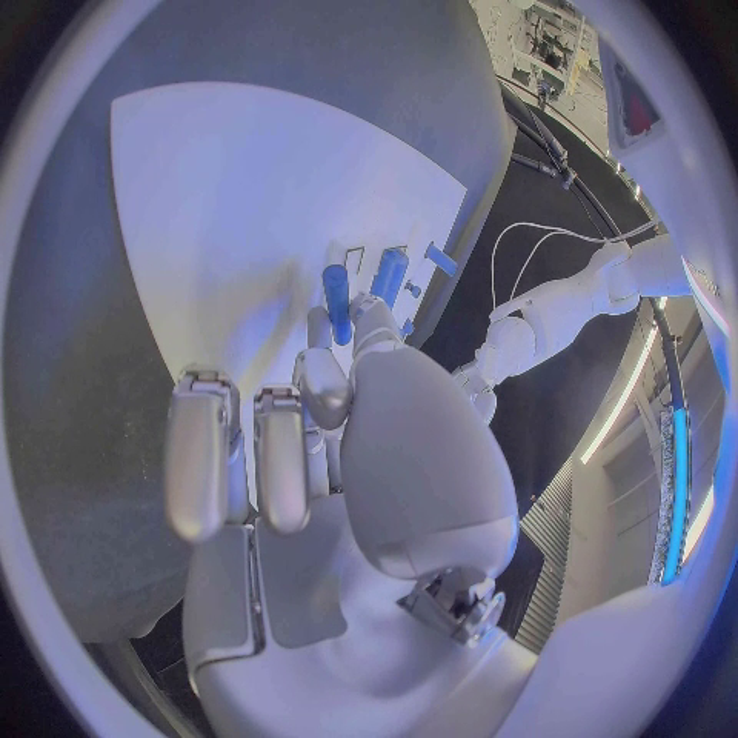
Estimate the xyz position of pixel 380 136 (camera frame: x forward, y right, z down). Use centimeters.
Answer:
(10.2, 1.2, -12.0)

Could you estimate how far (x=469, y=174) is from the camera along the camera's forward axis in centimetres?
24.2

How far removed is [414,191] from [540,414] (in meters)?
1.001

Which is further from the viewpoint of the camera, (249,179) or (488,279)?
(488,279)

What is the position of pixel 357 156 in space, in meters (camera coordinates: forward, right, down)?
(0.101, -0.003, -0.103)

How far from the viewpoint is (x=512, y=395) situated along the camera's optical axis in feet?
2.627

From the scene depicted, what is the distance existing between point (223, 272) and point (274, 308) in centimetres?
4.1

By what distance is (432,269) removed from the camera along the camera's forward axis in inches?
13.21

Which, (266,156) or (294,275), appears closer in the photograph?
(266,156)

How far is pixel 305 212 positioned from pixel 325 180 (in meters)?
0.019

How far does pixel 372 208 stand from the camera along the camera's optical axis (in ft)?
0.456

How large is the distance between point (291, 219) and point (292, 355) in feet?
0.294

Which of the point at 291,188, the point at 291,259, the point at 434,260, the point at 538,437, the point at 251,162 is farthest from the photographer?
the point at 538,437

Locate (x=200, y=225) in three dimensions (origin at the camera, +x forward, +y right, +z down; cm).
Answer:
(6.1, -6.5, -4.6)

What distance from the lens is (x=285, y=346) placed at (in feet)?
0.488

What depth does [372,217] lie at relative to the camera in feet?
0.473

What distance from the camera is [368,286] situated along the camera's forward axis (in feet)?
0.549

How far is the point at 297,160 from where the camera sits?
0.078 m

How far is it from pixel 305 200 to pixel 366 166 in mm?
50

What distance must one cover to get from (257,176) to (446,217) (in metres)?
0.274

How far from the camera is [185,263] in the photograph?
0.064 metres

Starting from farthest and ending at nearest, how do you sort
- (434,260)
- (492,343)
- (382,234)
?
(492,343) > (434,260) > (382,234)
